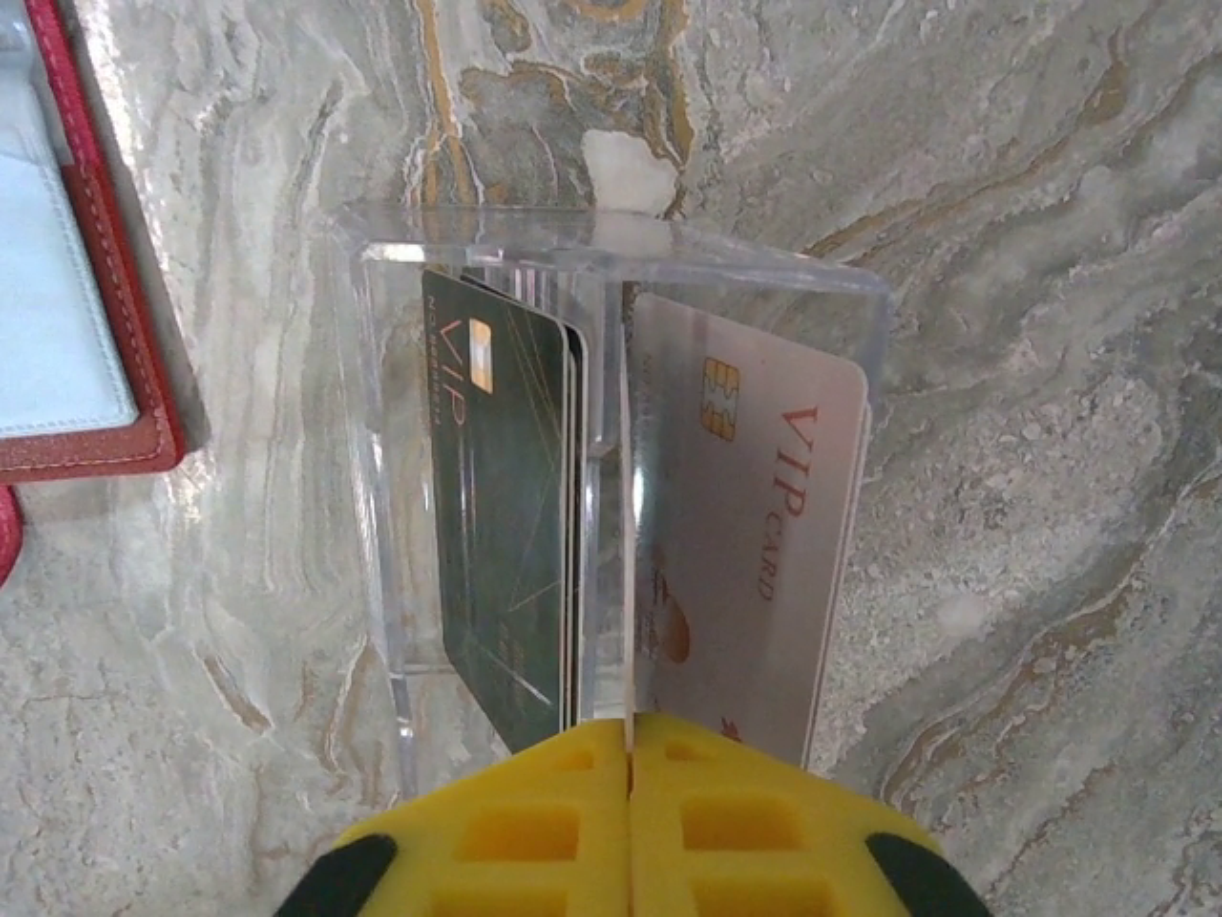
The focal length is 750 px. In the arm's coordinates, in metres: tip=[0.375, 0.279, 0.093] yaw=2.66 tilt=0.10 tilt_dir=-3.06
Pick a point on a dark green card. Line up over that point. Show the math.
Dark green card: pixel (497, 516)
Going straight down, the gripper lands at: (612, 670)
Error right in the picture ≈ -0.016 m
Error up in the picture ≈ 0.016 m
Picture right, in the arm's axes = (cos(yaw), sin(yaw)) = (cos(2.66), sin(2.66)) = (-0.886, 0.463)
Picture up, in the arm's axes = (-sin(yaw), cos(yaw)) = (-0.463, -0.886)
Move = error right × picture right + error up × picture up = -0.016 × (-0.886, 0.463) + 0.016 × (-0.463, -0.886) = (0.007, -0.022) m
New position = tip + move = (0.375, 0.279) + (0.007, -0.022) = (0.382, 0.257) m
Distance to move = √(0.007² + (-0.022)²) = 0.023 m
Lined up to begin with (within 0.02 m)? 0.023 ≥ 0.02, so no
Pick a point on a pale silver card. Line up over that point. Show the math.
Pale silver card: pixel (755, 554)
Going straight down, the gripper lands at: (612, 670)
Error right in the picture ≈ 0.020 m
Error up in the picture ≈ 0.017 m
Picture right, in the arm's axes = (cos(yaw), sin(yaw)) = (cos(2.66), sin(2.66)) = (-0.886, 0.463)
Picture up, in the arm's axes = (-sin(yaw), cos(yaw)) = (-0.463, -0.886)
Move = error right × picture right + error up × picture up = 0.020 × (-0.886, 0.463) + 0.017 × (-0.463, -0.886) = (-0.026, -0.006) m
New position = tip + move = (0.375, 0.279) + (-0.026, -0.006) = (0.349, 0.273) m
Distance to move = √((-0.026)² + (-0.006)²) = 0.027 m
Lined up to begin with (within 0.02 m)? 0.027 ≥ 0.02, so no
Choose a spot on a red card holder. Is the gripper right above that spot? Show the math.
Red card holder: pixel (77, 455)
Going straight down, the gripper lands at: (612, 670)
Error right in the picture ≈ -0.103 m
Error up in the picture ≈ 0.015 m
Picture right, in the arm's axes = (cos(yaw), sin(yaw)) = (cos(2.66), sin(2.66)) = (-0.886, 0.463)
Picture up, in the arm's axes = (-sin(yaw), cos(yaw)) = (-0.463, -0.886)
Move = error right × picture right + error up × picture up = -0.103 × (-0.886, 0.463) + 0.015 × (-0.463, -0.886) = (0.084, -0.061) m
New position = tip + move = (0.375, 0.279) + (0.084, -0.061) = (0.459, 0.218) m
Distance to move = √(0.084² + (-0.061)²) = 0.104 m
Lined up (within 0.02 m)? 0.104 ≥ 0.02, so no
